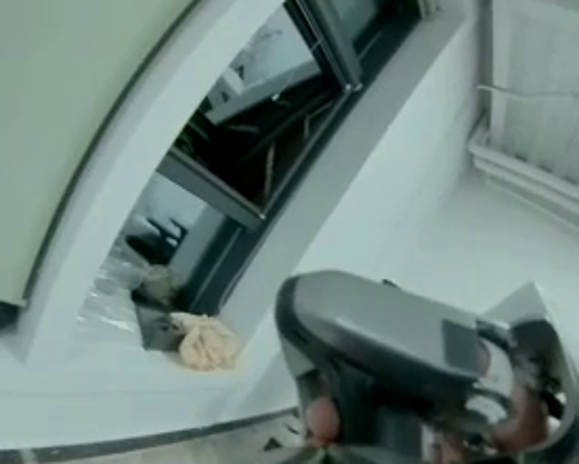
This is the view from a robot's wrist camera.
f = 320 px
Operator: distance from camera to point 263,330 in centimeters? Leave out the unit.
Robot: 129.6
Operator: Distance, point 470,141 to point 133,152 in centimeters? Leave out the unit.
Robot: 232.8
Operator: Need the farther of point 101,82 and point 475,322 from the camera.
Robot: point 101,82
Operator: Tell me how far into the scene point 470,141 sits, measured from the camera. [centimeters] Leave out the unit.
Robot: 216.8
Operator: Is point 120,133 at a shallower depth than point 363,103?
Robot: yep
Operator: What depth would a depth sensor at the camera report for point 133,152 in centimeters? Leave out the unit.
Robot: 63.7
